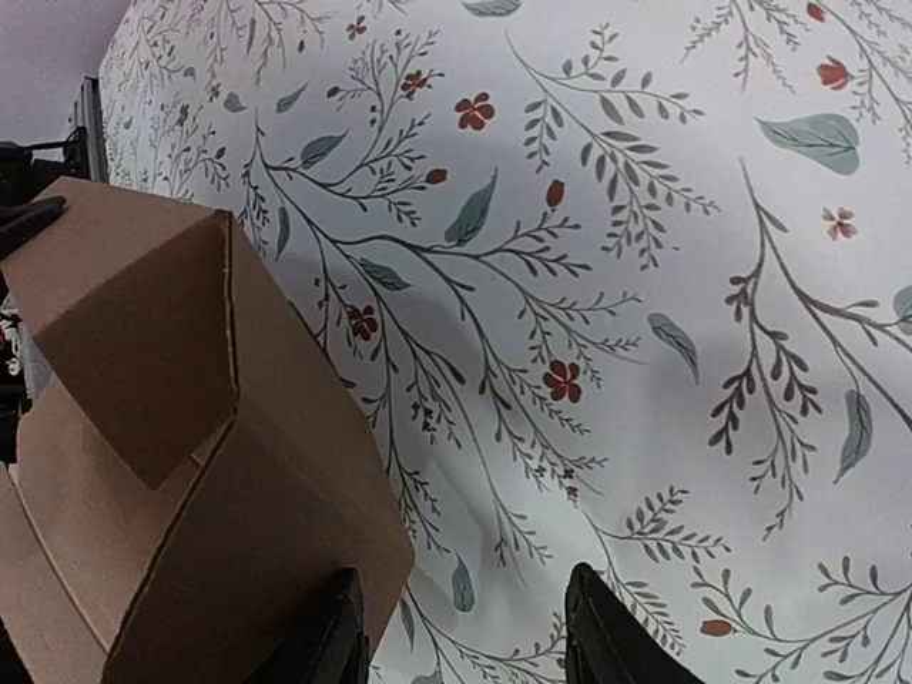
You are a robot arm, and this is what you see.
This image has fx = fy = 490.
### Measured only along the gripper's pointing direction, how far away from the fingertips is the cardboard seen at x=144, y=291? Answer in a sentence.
The axial distance from the jaws to the cardboard is 1.0 centimeters.

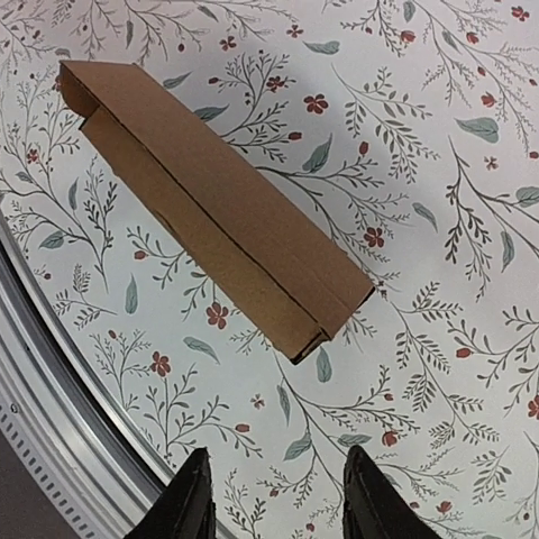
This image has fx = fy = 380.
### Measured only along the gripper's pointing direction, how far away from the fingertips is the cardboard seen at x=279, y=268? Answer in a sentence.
The axial distance from the jaws to the cardboard is 5.6 centimeters.

